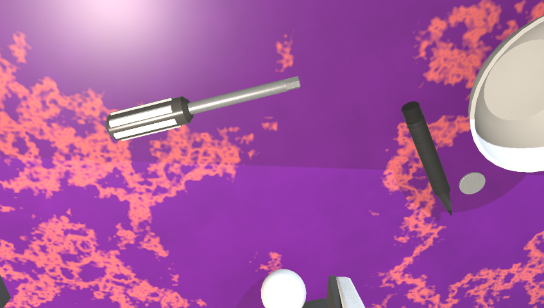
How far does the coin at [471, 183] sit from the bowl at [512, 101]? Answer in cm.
Just about 7.6 cm.
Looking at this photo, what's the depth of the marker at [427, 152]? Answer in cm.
It's roughly 28.8 cm from the lens.
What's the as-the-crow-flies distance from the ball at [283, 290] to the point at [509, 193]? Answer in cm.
Best guess: 22.1 cm.
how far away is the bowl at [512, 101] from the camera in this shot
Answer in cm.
28.1 cm.
